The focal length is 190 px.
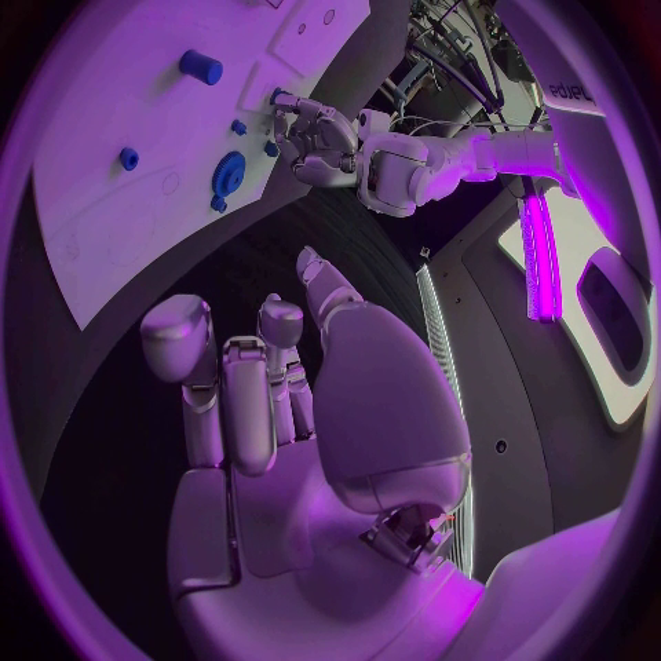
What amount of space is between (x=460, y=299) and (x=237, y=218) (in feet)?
7.483

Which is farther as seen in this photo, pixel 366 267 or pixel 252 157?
pixel 366 267

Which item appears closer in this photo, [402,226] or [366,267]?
[366,267]

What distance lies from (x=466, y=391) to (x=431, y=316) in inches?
38.47

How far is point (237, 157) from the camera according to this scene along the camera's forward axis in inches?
7.97

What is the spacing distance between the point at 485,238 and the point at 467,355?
1.406 metres

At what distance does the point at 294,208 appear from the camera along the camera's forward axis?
49.81 inches

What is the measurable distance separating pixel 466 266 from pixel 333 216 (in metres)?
1.742

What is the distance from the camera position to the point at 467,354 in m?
1.469

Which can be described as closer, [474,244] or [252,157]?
[252,157]

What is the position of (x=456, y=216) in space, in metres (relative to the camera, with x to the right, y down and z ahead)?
(1.975, -1.376, 2.194)

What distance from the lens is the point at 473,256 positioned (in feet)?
6.149

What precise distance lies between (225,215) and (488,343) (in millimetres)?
1991

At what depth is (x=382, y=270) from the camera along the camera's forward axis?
1.943 meters

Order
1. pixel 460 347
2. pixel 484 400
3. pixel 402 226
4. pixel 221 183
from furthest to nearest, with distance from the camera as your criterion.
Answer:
pixel 402 226, pixel 460 347, pixel 484 400, pixel 221 183

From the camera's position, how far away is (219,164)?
0.190 meters

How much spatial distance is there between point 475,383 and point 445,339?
1.899ft

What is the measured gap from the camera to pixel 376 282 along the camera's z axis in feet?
5.704

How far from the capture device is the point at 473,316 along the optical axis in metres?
1.585

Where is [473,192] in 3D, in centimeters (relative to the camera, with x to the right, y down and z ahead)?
(215.8, -162.5, 192.0)

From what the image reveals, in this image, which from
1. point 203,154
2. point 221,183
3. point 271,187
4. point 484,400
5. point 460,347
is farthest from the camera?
point 460,347

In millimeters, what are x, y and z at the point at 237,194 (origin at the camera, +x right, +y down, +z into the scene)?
(-164, -203, 289)

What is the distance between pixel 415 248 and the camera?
2820 mm
